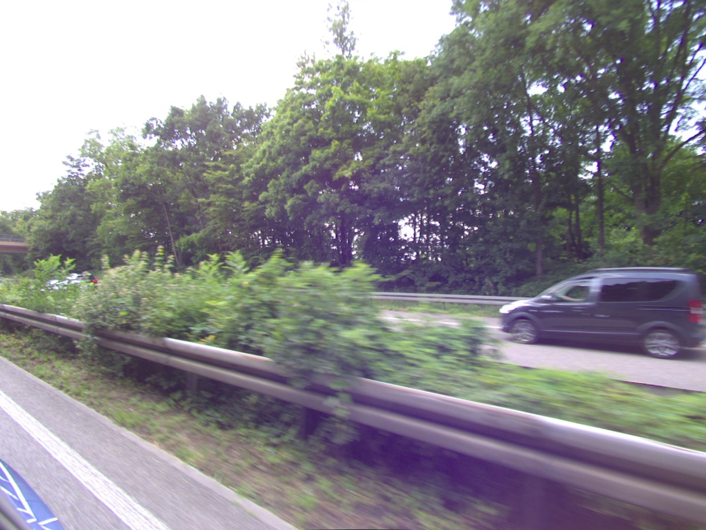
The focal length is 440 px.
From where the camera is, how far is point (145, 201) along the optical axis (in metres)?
46.8

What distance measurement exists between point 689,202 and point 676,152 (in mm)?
7365

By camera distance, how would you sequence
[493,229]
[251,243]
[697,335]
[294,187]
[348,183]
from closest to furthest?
[697,335] → [493,229] → [294,187] → [348,183] → [251,243]

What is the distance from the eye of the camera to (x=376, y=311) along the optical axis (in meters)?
20.2

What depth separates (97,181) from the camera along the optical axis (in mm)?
61621

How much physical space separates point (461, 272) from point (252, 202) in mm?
15949

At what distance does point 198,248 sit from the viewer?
3818 centimetres

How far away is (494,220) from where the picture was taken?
19.8m

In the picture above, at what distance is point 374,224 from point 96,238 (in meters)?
47.8

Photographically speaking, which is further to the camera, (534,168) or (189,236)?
(189,236)

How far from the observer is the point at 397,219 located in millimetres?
21804

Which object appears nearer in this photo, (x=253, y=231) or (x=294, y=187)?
(x=294, y=187)

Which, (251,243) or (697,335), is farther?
(251,243)

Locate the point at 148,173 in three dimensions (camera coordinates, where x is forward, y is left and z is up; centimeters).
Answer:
(3353, 1545, 667)

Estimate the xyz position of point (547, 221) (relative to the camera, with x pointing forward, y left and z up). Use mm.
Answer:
(20808, -9301, 2013)

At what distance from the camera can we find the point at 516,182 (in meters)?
20.3

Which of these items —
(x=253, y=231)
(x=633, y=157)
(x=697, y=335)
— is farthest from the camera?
(x=253, y=231)

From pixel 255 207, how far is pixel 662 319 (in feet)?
80.5

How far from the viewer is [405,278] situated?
2604 centimetres

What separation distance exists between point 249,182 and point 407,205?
38.0 ft

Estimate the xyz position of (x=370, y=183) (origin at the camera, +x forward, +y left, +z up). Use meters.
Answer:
(24.12, -1.00, 4.36)

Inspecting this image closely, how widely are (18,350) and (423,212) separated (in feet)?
58.4

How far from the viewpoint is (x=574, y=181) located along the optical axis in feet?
61.0
